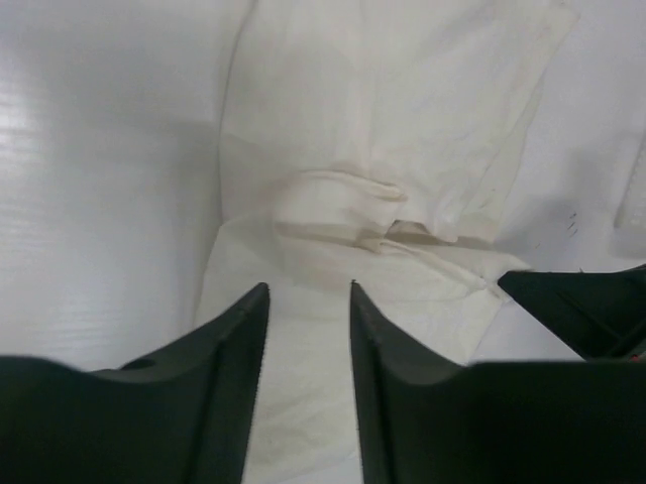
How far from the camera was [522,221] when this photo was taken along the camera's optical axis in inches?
14.02

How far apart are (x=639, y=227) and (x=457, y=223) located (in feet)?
1.150

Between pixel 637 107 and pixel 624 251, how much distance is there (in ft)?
0.603

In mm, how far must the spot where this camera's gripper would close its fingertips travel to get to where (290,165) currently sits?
93

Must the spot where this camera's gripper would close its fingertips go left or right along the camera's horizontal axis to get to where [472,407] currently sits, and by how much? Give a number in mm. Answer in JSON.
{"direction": "right", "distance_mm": 20}

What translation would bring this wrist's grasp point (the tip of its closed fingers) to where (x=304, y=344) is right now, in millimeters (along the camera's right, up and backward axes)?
(-6, -49, -113)

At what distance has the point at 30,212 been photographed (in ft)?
0.540

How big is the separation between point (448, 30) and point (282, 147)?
0.136m

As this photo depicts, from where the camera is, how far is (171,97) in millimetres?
179

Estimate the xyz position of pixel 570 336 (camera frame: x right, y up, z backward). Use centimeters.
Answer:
(16.6, -6.1, -26.3)

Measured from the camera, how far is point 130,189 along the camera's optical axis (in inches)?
7.17

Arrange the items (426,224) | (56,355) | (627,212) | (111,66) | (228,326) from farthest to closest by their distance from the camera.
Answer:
1. (627,212)
2. (426,224)
3. (56,355)
4. (111,66)
5. (228,326)

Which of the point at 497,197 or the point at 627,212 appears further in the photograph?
the point at 627,212

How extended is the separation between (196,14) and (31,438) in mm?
187

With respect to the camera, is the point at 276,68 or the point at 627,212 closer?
the point at 276,68

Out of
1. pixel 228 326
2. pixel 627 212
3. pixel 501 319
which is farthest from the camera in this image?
pixel 627 212

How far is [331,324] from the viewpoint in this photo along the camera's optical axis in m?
0.270

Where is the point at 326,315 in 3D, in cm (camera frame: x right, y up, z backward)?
(0.2, -4.6, -26.5)

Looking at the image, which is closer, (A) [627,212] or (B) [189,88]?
(B) [189,88]

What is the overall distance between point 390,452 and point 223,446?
0.041 metres

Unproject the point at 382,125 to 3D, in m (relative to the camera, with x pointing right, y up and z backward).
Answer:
(0.036, 0.074, -0.243)

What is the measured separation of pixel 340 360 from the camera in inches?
11.24

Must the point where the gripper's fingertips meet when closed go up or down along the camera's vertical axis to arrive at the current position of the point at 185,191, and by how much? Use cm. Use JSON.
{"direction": "up", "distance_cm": 4.4}

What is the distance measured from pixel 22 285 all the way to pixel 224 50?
0.139m

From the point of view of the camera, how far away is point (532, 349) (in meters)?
0.440

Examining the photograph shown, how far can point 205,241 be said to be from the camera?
208mm

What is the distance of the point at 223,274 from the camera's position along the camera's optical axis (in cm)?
21.8
